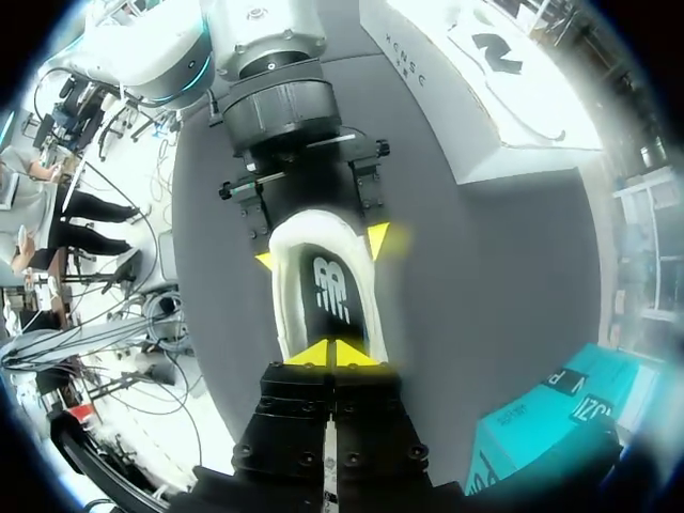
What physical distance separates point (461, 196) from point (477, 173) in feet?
0.12

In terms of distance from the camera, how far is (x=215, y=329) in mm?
253

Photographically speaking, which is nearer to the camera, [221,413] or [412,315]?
[412,315]

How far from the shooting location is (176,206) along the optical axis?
269 millimetres

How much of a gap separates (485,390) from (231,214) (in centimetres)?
40.3

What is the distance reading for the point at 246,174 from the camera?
10.05 inches

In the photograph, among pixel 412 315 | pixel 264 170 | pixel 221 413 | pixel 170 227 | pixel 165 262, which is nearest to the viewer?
pixel 264 170

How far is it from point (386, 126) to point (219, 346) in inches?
13.77

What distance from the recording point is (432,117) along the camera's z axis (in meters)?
0.22

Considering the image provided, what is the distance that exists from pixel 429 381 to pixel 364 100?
0.36 m

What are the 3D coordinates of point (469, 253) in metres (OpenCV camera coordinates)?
(0.152, -0.006, 0.222)

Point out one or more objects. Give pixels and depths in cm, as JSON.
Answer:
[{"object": "dark insole", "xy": [326, 294], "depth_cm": 19.8}]

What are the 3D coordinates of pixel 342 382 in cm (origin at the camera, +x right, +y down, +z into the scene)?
(0.3, 4.8, 7.9)

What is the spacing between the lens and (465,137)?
17.4 centimetres

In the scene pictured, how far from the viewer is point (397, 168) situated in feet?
0.77

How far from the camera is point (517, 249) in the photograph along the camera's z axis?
214 millimetres

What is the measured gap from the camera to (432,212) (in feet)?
0.75

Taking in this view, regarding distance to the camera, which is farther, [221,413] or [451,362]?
[221,413]
